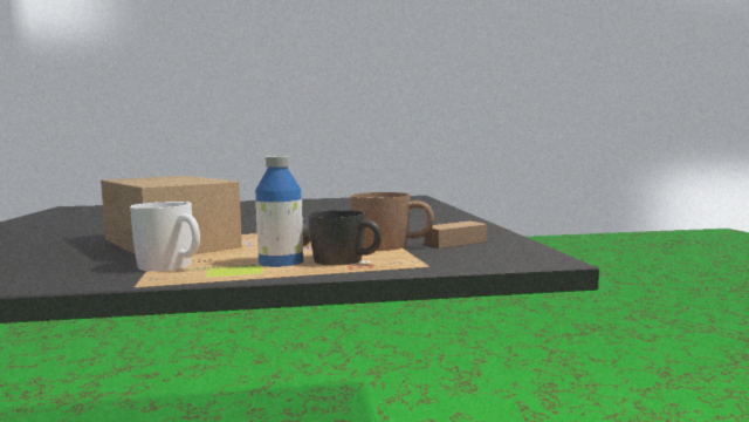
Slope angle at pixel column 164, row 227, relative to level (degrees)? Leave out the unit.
89

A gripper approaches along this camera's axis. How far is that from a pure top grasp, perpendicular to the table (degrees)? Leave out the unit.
83

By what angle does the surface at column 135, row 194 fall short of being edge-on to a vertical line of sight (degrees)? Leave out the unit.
1

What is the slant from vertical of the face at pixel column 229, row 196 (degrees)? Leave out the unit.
0

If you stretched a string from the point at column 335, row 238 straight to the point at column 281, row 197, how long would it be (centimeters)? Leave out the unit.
8.4

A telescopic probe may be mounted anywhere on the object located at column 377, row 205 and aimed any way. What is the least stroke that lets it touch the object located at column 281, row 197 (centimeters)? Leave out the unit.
9.3

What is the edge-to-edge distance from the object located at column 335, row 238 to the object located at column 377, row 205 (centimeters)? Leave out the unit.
3.1

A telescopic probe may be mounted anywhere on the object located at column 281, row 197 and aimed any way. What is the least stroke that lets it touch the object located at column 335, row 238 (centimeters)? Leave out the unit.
0.8

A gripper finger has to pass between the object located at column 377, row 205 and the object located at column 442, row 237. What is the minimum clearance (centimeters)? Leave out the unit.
0.7

